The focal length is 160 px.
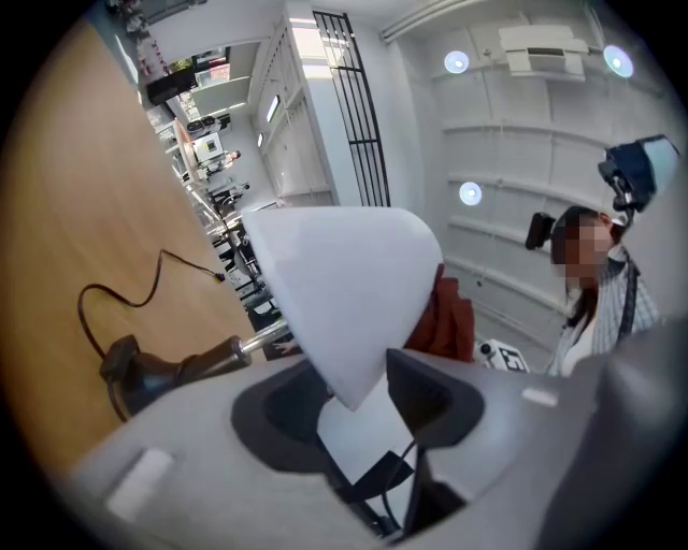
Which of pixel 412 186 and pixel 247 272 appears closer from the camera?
pixel 247 272

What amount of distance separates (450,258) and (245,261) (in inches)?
210.35

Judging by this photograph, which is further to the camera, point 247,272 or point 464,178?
point 464,178

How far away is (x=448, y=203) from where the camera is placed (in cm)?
393.0

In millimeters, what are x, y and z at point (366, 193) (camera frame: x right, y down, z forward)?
(326, -1550, 2940)

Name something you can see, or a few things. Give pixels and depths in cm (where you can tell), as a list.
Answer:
- white shade (345, 284)
- metal stem (262, 337): 13.8 cm

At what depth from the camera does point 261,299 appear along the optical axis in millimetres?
3336

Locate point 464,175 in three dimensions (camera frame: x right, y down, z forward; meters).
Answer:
(2.911, -2.472, 3.182)

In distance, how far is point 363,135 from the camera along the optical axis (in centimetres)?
239.6

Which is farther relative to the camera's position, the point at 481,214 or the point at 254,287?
the point at 481,214

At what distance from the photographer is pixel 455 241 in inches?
167.74

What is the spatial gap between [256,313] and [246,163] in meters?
5.71

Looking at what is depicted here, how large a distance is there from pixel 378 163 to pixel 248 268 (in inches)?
118.59

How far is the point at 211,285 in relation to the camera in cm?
41.5

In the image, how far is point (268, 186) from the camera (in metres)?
5.18

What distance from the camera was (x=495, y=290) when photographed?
3.63 meters

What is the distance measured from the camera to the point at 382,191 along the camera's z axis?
3.09m

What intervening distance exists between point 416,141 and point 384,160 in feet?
4.10
